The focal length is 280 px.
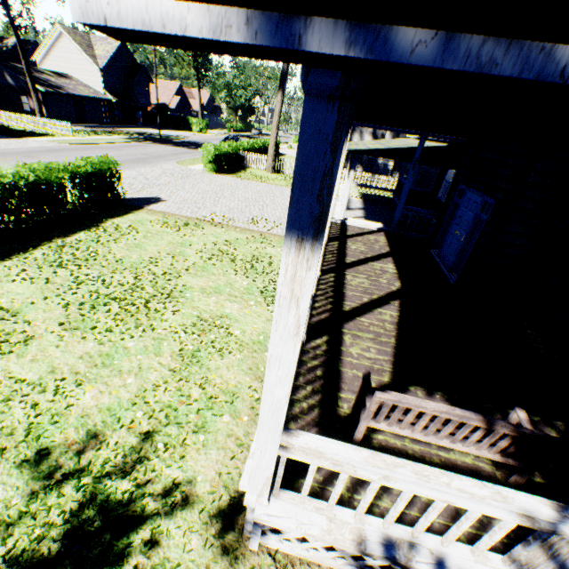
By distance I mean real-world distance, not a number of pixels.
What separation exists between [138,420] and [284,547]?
105 inches

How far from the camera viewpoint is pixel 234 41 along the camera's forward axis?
66 cm

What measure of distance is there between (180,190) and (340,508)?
16.7 m

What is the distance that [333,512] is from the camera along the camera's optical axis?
105 inches

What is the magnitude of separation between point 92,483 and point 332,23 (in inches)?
195

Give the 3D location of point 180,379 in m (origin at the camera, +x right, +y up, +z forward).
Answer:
(-1.84, -1.68, 5.05)

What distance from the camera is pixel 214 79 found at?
65.9 m

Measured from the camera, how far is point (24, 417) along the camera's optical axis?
416 cm

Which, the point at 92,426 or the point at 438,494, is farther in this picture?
the point at 92,426

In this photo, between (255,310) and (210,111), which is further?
(210,111)

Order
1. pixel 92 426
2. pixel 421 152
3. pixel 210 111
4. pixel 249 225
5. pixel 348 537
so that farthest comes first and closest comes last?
pixel 210 111, pixel 249 225, pixel 421 152, pixel 92 426, pixel 348 537

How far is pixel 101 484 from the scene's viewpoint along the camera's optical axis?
11.7ft

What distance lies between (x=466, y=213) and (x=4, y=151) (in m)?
26.6

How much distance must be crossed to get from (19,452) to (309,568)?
3.95 metres

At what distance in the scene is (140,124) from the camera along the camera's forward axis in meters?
50.1

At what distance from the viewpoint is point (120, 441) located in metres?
4.05

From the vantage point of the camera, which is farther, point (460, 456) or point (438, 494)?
point (460, 456)

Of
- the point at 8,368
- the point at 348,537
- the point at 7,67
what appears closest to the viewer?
the point at 348,537

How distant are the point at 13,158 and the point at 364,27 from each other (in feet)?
81.0

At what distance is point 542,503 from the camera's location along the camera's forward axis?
6.79 ft

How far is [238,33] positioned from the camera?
2.15 ft

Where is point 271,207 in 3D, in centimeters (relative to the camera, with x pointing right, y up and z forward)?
(-71, 424, 1569)

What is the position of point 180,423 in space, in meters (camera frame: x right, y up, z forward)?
(-1.59, -2.14, 4.38)
